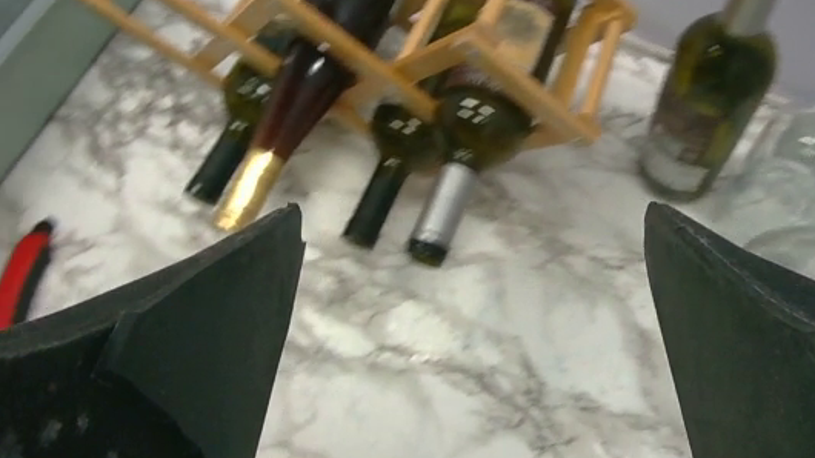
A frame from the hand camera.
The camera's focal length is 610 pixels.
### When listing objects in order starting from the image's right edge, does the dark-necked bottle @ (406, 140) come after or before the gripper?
after

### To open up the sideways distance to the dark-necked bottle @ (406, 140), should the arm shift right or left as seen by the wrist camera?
right

